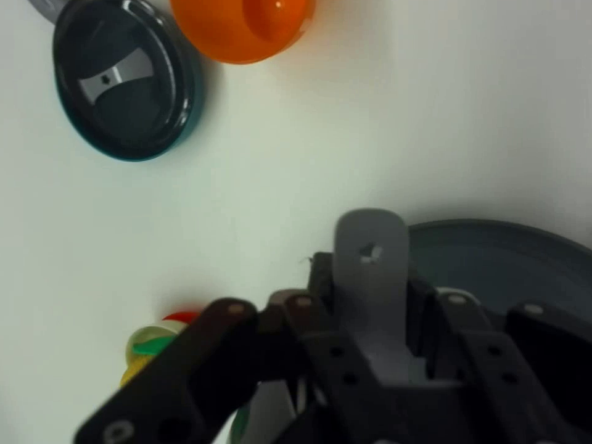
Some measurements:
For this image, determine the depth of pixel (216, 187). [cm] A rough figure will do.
36 centimetres
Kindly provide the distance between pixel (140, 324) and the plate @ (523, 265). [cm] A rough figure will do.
32 centimetres
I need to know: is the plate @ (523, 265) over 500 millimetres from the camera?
no
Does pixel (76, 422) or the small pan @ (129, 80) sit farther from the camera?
pixel (76, 422)
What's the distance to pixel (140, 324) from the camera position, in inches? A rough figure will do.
16 inches
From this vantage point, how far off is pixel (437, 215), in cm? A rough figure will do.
32 centimetres
